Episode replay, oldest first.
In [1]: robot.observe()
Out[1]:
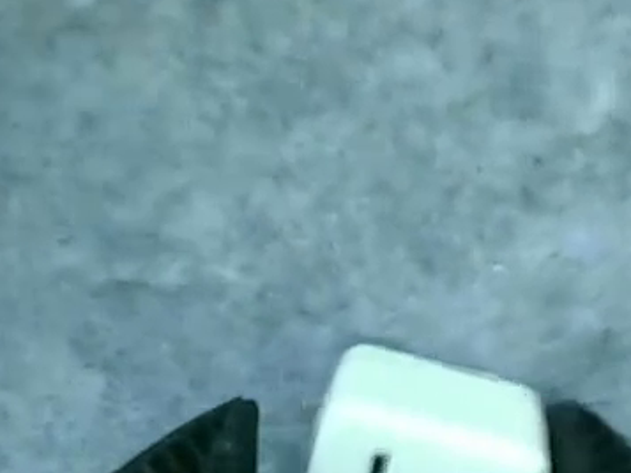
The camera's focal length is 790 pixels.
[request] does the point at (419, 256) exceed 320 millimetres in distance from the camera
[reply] nope
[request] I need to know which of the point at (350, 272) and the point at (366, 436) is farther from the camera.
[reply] the point at (350, 272)
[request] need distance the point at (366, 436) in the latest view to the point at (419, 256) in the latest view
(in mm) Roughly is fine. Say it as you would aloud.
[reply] thirty-five millimetres
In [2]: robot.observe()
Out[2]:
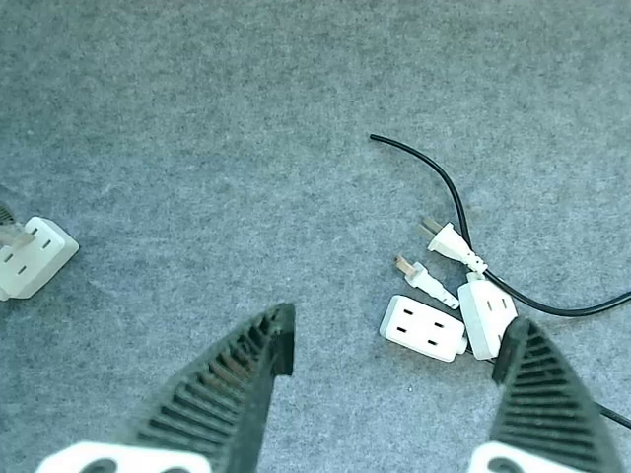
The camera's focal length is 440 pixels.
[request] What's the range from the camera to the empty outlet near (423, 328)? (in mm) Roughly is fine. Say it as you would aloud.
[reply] two hundred eighty-one millimetres
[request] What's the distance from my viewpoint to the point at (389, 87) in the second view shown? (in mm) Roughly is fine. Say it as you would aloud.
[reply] three hundred twenty-five millimetres
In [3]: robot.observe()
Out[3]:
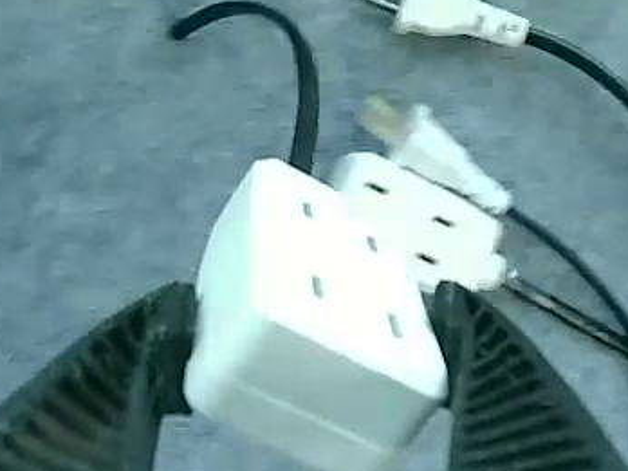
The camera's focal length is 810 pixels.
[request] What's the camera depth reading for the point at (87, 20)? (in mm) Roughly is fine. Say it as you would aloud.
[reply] two hundred forty-six millimetres
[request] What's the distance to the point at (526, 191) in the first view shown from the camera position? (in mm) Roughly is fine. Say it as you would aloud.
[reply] one hundred thirty-three millimetres
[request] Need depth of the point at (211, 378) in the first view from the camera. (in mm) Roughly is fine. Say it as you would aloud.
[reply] one hundred fifty-two millimetres
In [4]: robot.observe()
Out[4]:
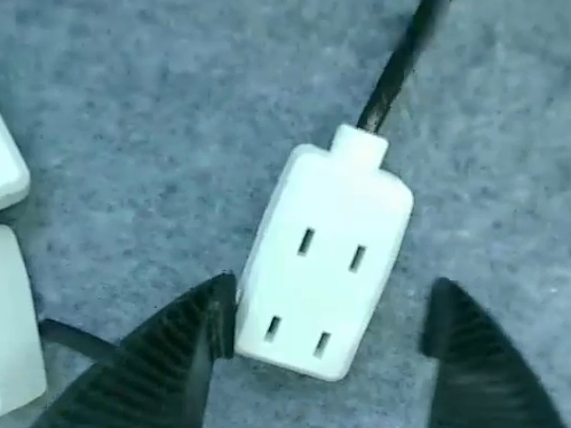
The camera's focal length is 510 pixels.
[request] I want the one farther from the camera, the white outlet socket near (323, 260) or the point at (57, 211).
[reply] the point at (57, 211)
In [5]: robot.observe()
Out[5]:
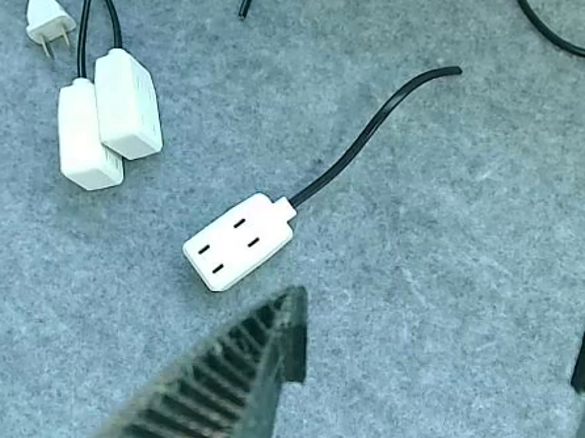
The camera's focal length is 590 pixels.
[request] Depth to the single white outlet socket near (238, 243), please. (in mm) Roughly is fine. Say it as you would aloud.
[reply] two hundred ninety millimetres
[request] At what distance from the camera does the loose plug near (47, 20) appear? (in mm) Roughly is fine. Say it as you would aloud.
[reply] three hundred twenty-nine millimetres
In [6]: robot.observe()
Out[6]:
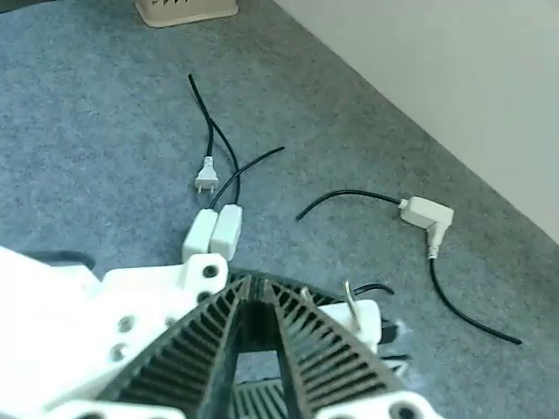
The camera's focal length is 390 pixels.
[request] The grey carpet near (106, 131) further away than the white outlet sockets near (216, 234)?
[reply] yep
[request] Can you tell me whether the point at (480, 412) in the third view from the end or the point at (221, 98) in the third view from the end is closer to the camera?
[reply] the point at (480, 412) in the third view from the end
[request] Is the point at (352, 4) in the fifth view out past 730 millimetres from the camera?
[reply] nope
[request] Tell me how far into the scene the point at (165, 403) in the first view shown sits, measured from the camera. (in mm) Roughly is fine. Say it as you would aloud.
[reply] one hundred fifty-five millimetres
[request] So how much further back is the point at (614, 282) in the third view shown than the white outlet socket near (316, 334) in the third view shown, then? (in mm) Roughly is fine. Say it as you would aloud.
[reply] one hundred fifty-one millimetres
